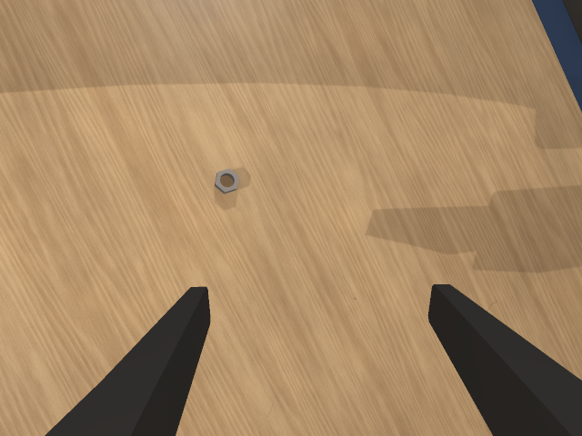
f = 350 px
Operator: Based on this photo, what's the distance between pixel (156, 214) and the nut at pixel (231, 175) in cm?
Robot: Approx. 4.8cm
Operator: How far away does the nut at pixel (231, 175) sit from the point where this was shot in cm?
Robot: Approx. 21.3cm
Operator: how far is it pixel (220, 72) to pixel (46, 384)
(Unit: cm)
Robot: Approx. 19.8cm
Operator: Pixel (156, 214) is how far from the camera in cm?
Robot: Approx. 20.3cm
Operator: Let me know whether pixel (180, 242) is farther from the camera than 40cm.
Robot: No
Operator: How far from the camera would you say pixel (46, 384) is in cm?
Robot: Approx. 17.9cm
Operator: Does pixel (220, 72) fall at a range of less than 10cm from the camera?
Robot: No
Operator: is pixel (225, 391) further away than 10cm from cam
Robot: Yes
